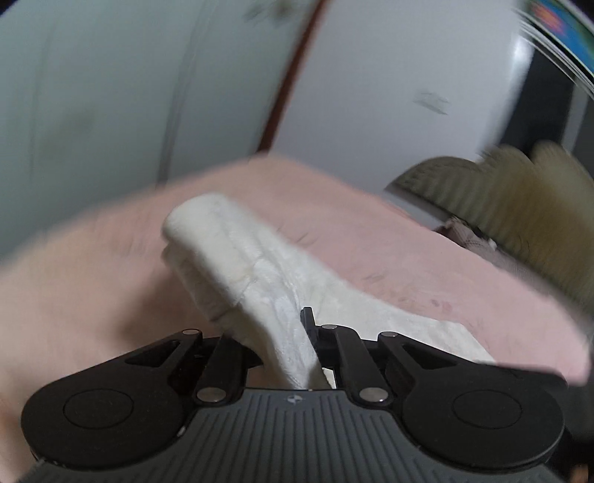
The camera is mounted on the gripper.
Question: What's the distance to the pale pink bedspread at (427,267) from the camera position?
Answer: Maybe 0.489 metres.

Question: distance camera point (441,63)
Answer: 1.107 metres or so.

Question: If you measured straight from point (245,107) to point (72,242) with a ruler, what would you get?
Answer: Straight line: 1.147 metres.

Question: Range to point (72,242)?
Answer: 0.208 metres.

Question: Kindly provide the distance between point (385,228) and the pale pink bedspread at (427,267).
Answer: Estimated: 0.134 metres.

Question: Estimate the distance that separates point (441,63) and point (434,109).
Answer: Approximately 0.293 metres.

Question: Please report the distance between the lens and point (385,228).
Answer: Its depth is about 0.581 metres.

